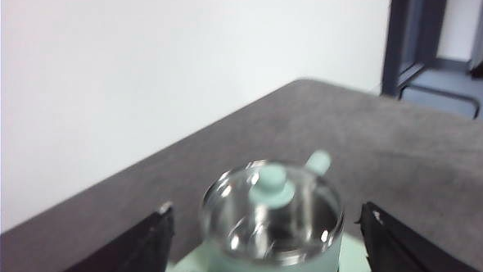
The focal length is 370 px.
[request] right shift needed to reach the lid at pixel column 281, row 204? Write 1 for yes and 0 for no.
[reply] 1
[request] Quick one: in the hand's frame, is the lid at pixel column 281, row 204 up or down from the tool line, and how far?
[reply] 0.143 m down
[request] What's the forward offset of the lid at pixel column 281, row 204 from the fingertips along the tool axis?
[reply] approximately 0.232 m
